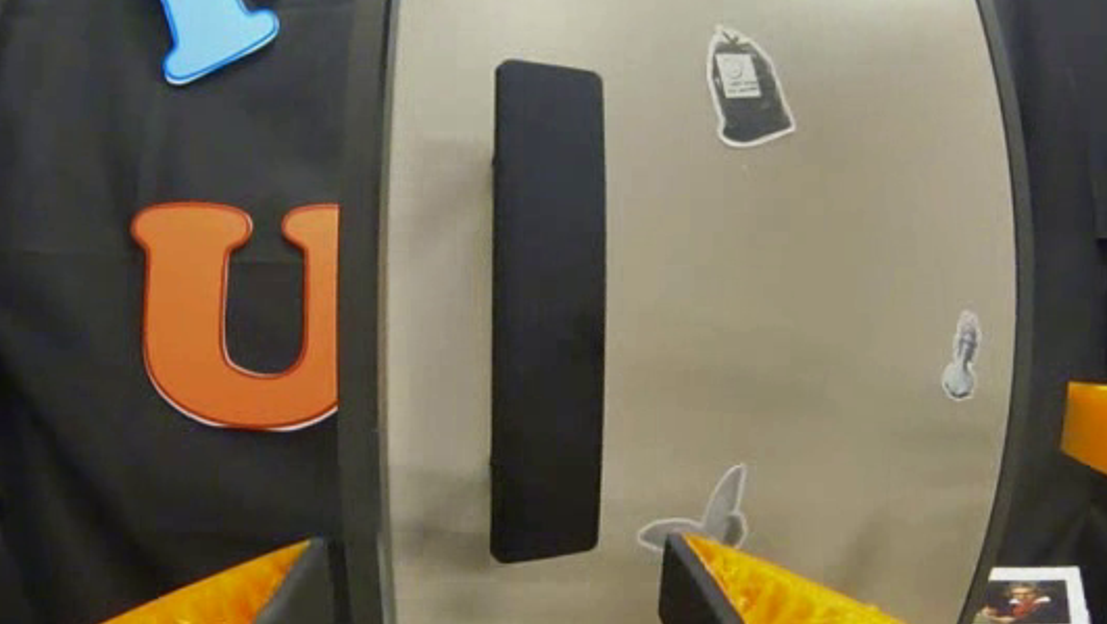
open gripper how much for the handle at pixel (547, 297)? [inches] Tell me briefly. About 1.7 in across.
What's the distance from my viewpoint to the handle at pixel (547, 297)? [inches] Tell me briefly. Roughly 9.7 in from the viewpoint.
